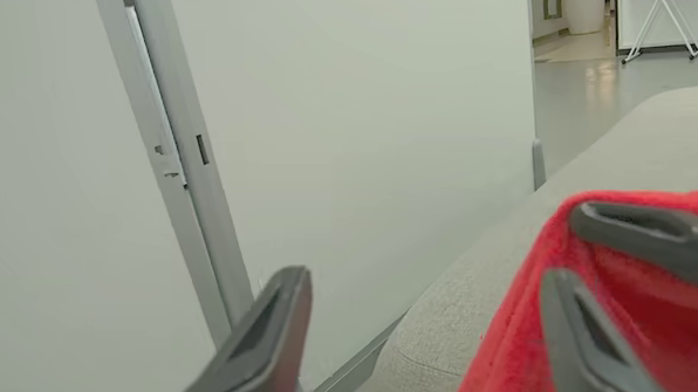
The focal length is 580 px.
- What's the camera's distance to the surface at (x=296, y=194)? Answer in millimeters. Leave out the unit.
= 829
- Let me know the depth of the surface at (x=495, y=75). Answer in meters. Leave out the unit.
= 1.246
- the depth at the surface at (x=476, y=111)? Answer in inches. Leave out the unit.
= 47.0
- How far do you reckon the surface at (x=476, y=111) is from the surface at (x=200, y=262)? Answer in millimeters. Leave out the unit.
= 697
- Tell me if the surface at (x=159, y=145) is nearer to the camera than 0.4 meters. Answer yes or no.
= No.
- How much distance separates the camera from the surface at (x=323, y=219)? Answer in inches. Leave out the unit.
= 34.3
